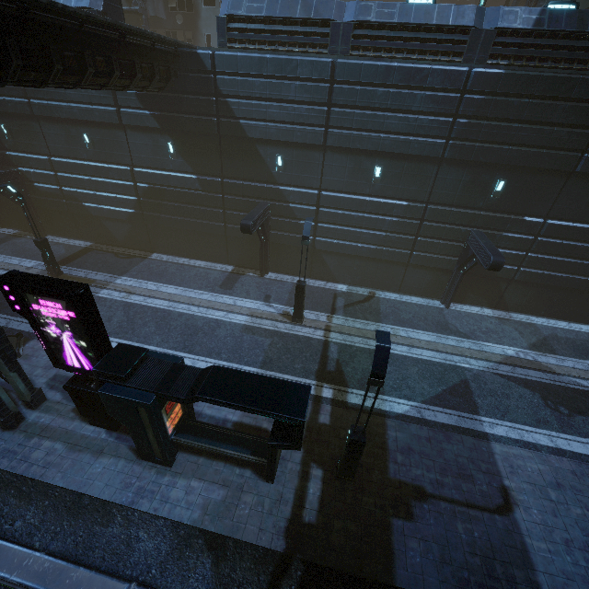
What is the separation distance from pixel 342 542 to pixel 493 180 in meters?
17.0

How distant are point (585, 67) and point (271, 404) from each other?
60.6ft

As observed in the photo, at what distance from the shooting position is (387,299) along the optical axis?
62.0ft

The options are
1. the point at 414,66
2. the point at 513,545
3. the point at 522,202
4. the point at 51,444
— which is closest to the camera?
the point at 513,545

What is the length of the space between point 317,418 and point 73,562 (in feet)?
26.8

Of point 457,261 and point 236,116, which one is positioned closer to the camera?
point 236,116

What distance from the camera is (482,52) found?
1278cm

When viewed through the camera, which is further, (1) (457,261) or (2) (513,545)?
(1) (457,261)

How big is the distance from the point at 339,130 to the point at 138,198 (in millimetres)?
13722

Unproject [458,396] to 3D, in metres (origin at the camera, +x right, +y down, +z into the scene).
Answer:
(7.23, 4.48, 12.96)

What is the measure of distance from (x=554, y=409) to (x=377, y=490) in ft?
30.1

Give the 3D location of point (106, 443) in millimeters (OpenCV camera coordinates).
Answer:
(-6555, 5177, 10258)

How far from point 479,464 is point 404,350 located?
5698mm

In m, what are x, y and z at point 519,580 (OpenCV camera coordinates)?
(6.11, 7.76, 8.00)

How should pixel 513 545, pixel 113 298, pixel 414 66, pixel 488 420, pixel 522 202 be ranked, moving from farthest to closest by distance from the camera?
1. pixel 113 298
2. pixel 522 202
3. pixel 414 66
4. pixel 488 420
5. pixel 513 545

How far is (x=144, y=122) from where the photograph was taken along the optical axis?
16.9 meters

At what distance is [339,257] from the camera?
754 inches

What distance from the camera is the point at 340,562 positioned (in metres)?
8.05

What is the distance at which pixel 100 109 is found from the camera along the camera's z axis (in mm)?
16969

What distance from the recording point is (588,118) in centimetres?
1289

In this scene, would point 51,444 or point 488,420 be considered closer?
point 51,444

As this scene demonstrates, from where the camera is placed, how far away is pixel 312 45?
14016 millimetres

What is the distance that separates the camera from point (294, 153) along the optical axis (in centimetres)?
1631
